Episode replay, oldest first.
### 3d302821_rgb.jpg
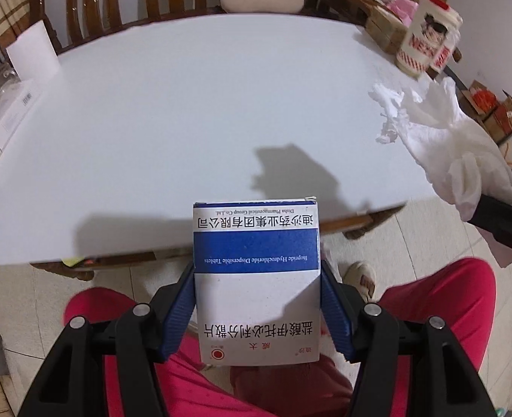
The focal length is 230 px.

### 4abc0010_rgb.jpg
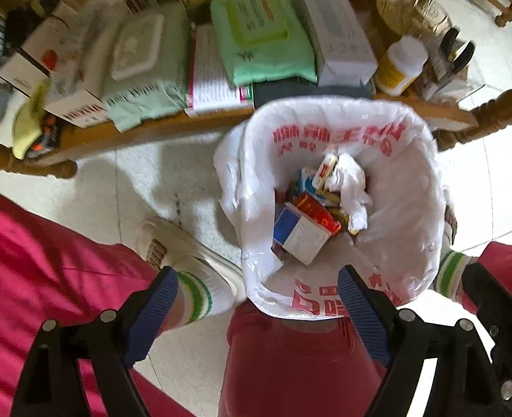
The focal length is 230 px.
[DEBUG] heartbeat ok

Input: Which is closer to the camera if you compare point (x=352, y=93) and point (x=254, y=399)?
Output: Point (x=254, y=399).
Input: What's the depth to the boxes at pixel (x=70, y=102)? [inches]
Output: Around 7.9 in.
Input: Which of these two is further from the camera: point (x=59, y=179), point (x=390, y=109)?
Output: Point (x=59, y=179).
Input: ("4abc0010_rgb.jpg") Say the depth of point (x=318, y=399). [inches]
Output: Around 6.9 in.
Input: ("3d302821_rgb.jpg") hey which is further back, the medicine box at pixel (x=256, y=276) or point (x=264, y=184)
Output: Point (x=264, y=184).
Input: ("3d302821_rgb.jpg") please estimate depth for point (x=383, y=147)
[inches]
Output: Around 9.7 in.
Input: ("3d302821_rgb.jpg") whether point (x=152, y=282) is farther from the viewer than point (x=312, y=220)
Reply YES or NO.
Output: YES.
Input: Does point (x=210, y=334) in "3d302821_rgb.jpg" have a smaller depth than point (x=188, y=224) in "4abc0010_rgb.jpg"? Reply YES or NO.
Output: YES.
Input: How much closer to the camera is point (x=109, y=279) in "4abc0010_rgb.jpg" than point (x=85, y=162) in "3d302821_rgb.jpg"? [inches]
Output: 1.8 in.
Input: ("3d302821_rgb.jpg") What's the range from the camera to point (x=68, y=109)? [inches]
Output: Around 9.1 in.
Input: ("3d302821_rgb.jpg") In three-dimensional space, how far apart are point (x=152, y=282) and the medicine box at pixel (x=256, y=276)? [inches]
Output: Around 25.3 in.
